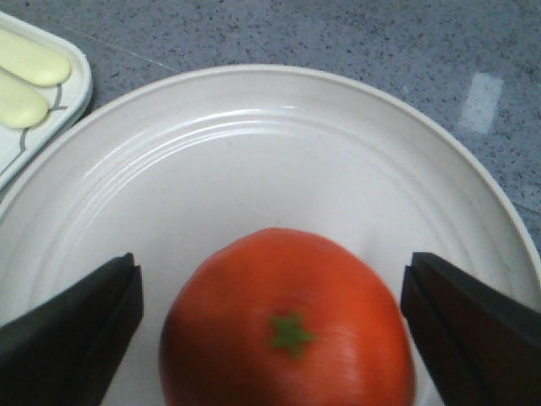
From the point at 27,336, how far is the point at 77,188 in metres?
0.115

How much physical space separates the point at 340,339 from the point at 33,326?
0.195ft

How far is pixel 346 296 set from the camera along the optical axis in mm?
98

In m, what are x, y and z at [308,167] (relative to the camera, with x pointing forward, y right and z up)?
(0.186, 0.017, 0.007)

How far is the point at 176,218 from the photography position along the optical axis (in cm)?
17.5

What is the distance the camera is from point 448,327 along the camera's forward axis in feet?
0.290

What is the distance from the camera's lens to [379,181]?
18.0 centimetres

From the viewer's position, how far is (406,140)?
0.578ft

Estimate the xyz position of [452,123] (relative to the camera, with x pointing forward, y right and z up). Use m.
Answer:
(0.203, 0.088, 0.029)

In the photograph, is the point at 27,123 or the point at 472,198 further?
the point at 27,123

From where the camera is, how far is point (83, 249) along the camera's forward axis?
0.166 m

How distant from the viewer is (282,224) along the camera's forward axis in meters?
0.176

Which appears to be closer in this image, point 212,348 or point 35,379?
point 35,379

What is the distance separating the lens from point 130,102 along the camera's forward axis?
177 millimetres

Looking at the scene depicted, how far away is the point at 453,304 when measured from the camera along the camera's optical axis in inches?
3.40

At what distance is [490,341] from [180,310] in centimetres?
7.0

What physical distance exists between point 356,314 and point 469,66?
0.583ft

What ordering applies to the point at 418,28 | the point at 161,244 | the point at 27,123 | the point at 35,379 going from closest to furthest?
the point at 35,379 → the point at 161,244 → the point at 27,123 → the point at 418,28

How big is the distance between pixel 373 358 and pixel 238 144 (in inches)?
4.73

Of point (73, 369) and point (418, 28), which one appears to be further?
point (418, 28)

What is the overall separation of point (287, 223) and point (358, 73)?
3.78 inches

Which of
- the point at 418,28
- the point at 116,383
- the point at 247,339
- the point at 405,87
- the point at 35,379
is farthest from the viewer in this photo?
the point at 418,28

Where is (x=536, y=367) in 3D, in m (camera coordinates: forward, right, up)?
(0.064, 0.041, -0.028)
